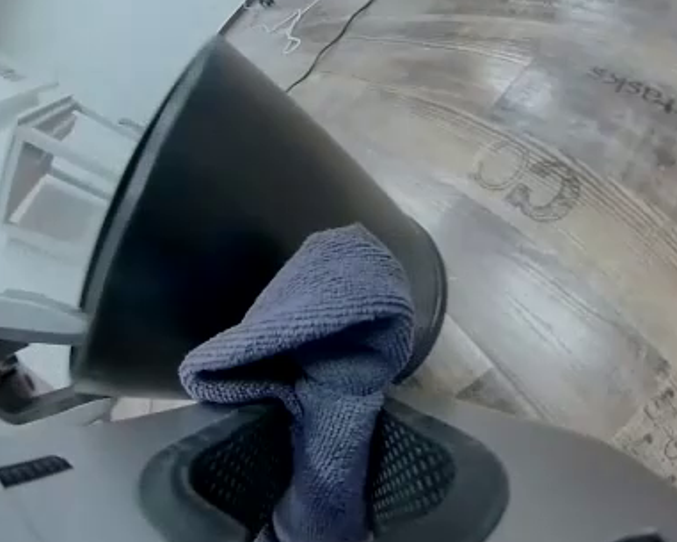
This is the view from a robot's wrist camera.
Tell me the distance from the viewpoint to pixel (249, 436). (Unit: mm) I'd say 70 mm.
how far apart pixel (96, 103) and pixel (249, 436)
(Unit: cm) It comes to 379.8 cm.
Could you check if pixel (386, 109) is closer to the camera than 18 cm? no
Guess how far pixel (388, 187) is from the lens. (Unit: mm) Depth: 332 mm.
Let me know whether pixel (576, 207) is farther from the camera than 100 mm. yes
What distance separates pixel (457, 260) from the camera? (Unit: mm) 256 mm from the camera.
